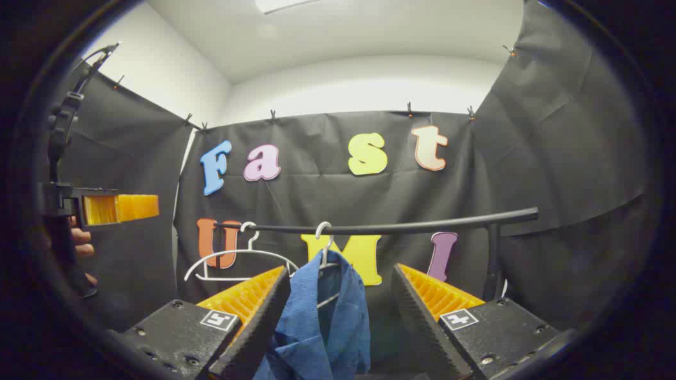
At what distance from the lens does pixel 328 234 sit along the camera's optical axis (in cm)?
37.9

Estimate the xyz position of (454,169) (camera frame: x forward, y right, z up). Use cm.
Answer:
(90.3, 58.6, 11.7)

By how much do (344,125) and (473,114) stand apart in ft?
2.601

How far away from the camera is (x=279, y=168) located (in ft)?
3.309

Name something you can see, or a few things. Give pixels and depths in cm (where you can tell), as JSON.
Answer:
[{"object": "black rail", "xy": [389, 227], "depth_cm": 30.9}, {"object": "blue shirt", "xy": [322, 330]}, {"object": "empty white hanger", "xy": [248, 250]}]

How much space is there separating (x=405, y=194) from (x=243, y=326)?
0.890m

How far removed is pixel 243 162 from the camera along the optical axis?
1.048 m

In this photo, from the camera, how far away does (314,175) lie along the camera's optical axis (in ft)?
3.252

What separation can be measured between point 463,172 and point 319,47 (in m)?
2.074

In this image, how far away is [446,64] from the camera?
5.066ft

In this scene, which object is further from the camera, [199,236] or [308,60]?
[308,60]

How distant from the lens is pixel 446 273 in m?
0.749

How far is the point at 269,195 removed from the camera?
0.974 m

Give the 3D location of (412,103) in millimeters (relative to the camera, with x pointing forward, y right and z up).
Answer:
(1124, 470, 619)

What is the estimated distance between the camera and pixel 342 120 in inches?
42.61

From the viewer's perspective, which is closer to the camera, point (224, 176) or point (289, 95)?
point (224, 176)

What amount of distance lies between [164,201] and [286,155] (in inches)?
29.29

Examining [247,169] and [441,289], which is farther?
[247,169]
